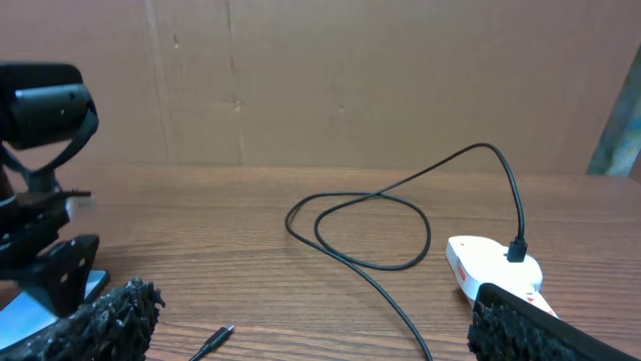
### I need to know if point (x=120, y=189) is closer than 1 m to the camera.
Yes

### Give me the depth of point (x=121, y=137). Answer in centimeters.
64.5 cm

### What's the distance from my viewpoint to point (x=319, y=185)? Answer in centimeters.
57.4 cm

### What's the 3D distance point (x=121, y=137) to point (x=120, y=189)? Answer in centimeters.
14.3 cm

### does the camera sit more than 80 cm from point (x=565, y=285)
No

